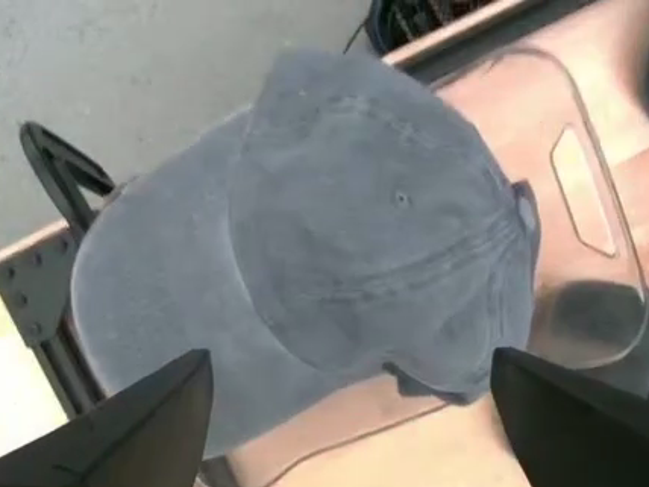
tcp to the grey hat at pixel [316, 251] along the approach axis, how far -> About 11.1 centimeters along the axis.
